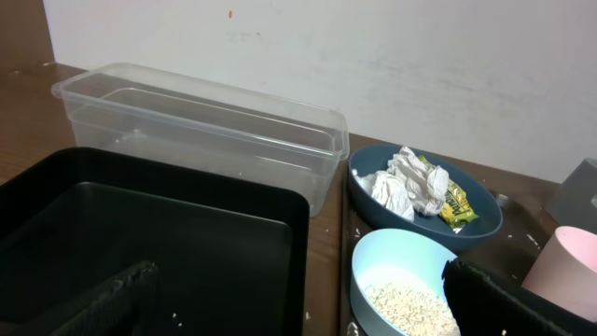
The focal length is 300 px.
Tell me whether the dark blue plate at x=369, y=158 is left or right of the end effector.
right
Needed: the hand-frame displacement taking the fingertips to the pink cup. I need it in inches.
right by 9.6 inches; down by 5.7 inches; forward by 5.4 inches
What's the depth to the dark blue plate, in inches?
around 17.9 inches
